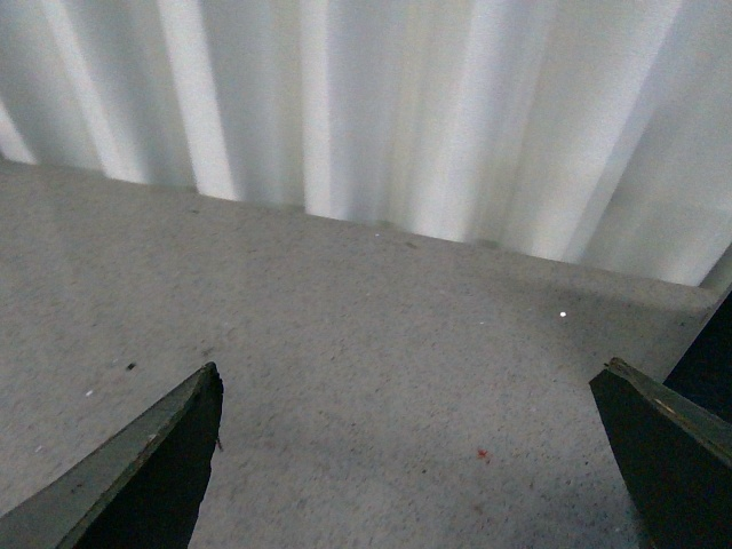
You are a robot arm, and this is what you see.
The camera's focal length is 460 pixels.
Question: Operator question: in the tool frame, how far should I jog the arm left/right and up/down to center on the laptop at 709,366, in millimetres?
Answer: Right: 227 millimetres and down: 136 millimetres

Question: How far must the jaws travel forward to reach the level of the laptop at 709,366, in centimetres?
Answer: 16.1 centimetres

